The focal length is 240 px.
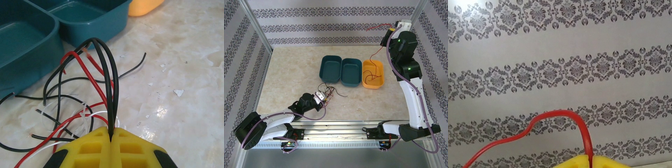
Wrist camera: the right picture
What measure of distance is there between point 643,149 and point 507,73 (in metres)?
0.421

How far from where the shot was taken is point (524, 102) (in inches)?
22.70

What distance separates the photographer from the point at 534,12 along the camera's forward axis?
0.470m

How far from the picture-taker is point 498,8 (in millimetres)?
469

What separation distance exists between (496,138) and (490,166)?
0.102 m

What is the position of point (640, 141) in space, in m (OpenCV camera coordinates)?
(0.221, 0.158, 0.634)

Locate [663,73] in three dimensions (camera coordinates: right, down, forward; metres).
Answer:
(0.241, -0.025, 0.527)

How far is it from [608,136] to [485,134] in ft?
1.039

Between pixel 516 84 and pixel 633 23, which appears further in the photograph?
pixel 516 84

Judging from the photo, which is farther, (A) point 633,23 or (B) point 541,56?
(B) point 541,56

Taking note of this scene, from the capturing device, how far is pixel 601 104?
1.890 feet

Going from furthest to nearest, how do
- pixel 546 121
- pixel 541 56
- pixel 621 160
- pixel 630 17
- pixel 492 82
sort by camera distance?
pixel 621 160 → pixel 546 121 → pixel 492 82 → pixel 541 56 → pixel 630 17

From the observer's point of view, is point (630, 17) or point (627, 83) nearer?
point (630, 17)

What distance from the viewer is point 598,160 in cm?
8.4

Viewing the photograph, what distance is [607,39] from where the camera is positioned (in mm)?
492

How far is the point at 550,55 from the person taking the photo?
0.515 metres

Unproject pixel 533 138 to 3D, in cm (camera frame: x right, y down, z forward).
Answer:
(-6.7, 14.3, 63.3)

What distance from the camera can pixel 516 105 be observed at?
582mm

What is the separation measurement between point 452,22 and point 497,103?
200 millimetres

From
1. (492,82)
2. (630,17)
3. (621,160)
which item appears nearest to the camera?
(630,17)

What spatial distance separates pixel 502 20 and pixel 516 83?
145 millimetres

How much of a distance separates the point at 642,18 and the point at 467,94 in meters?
0.420

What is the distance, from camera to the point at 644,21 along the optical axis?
469mm
